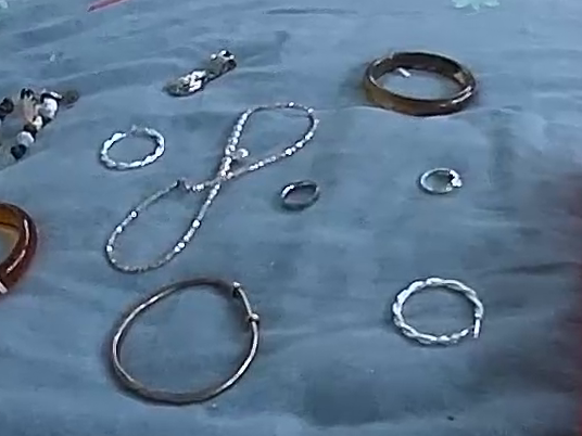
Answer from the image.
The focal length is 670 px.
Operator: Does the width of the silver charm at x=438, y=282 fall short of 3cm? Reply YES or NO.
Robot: NO
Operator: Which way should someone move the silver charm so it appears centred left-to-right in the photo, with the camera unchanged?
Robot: left
